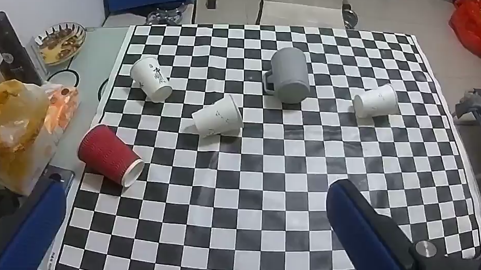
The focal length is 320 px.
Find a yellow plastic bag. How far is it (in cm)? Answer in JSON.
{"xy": [6, 136], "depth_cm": 43.0}
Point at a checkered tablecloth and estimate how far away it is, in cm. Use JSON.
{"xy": [270, 203], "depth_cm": 55.9}
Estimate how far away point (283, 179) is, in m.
0.589
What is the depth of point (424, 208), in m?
0.501
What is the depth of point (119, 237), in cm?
52.7
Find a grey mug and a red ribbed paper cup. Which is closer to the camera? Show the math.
Grey mug: at (289, 76), depth ≈ 66.5 cm
Red ribbed paper cup: at (110, 155), depth ≈ 56.7 cm
Compare the depths: 56.7 < 66.5
Answer: red ribbed paper cup
